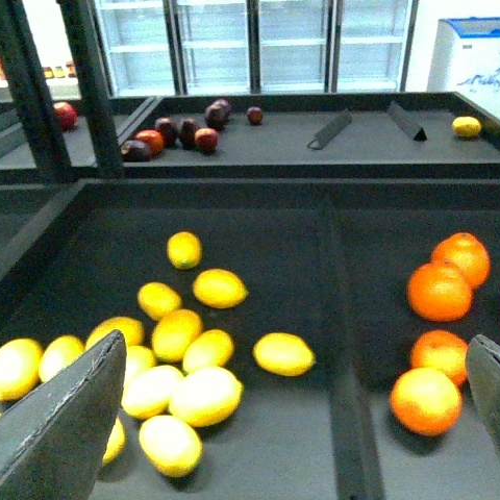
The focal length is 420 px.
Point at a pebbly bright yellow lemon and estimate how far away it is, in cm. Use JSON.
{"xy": [218, 289], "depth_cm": 68.0}
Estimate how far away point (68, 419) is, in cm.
7.4
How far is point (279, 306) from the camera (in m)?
0.70
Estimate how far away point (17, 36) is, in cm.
83.7
